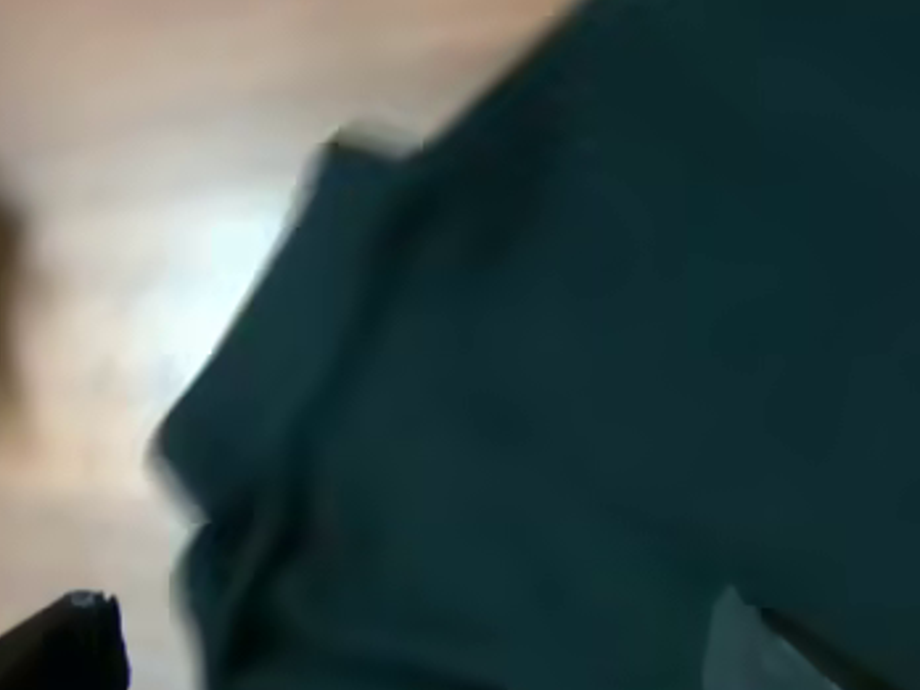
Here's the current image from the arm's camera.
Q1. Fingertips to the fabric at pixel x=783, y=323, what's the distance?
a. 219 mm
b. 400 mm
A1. a.

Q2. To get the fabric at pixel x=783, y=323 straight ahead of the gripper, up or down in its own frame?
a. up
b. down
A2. b.

